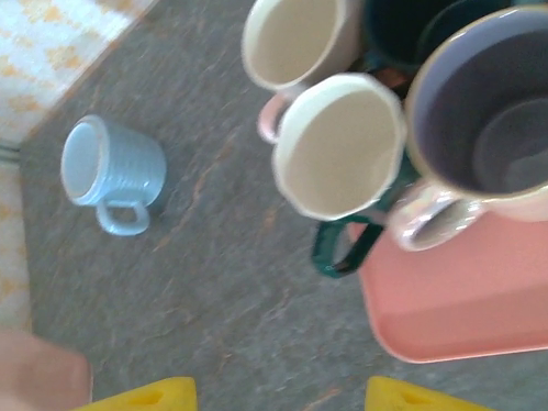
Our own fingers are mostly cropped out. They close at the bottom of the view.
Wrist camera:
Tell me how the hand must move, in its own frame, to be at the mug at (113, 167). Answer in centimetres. Using the gripper's own axes, the move from the fingertips to the mug at (113, 167) is 18.0 cm left, 6.3 cm down and 38.0 cm forward.
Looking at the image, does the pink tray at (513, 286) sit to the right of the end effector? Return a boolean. true
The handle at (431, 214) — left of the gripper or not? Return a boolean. false
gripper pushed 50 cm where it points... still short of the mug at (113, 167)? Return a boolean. false
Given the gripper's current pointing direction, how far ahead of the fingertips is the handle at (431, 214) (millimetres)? The handle at (431, 214) is 138 mm ahead.
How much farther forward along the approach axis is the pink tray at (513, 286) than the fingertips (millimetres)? 171 mm.
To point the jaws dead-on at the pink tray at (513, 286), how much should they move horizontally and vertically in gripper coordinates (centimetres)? It's 15.4 cm right and 8.1 cm down in the gripper's frame.
